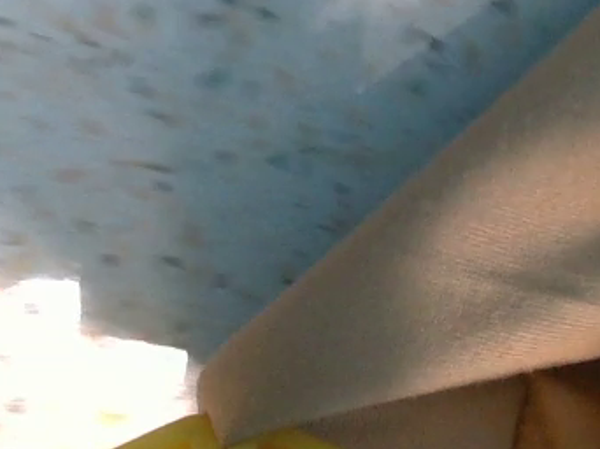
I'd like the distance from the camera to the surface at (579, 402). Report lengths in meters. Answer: It's about 0.11 meters away.
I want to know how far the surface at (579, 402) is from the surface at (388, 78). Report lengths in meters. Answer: Roughly 0.06 meters in a straight line.
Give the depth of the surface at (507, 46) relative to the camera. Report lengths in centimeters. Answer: Somewhere near 9 centimeters.
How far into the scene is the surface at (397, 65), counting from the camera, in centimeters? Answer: The camera is 9 centimeters from the surface at (397, 65).
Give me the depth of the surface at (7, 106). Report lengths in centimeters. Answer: Maybe 8 centimeters.
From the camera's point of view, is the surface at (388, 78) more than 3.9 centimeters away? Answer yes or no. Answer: yes
